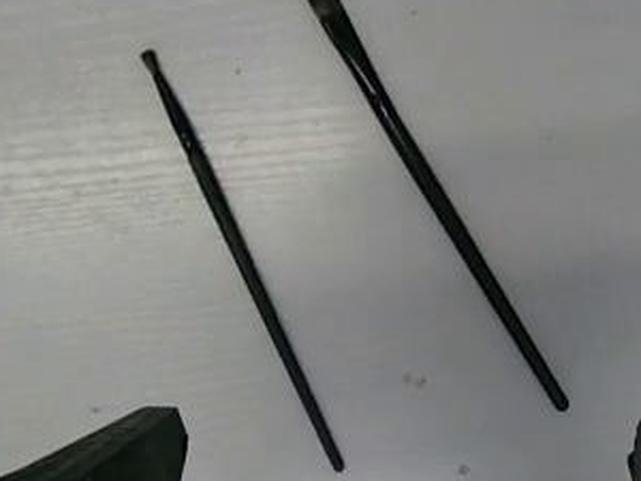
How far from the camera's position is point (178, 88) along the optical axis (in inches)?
12.08

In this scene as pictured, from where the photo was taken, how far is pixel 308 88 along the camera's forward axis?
0.304 m

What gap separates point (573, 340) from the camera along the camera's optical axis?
30.5 centimetres

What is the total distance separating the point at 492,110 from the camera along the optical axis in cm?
30.1

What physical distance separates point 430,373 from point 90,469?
0.682 feet

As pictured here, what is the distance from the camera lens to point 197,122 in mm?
307

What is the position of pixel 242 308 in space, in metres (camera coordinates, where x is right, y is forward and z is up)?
(-0.028, 0.311, -0.025)

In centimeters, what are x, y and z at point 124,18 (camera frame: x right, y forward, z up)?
(-6.5, 30.6, 7.4)

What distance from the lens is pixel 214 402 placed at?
0.314 m

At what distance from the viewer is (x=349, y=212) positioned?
306mm

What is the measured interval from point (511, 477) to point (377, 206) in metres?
0.116

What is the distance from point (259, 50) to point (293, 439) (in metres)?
0.140

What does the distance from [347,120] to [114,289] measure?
10.3cm

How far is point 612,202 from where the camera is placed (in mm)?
301

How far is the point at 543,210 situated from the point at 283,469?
0.450 feet

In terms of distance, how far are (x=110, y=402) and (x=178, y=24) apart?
136 mm

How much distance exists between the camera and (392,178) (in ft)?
1.000

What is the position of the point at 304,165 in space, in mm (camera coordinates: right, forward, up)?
(-5, 306, 26)
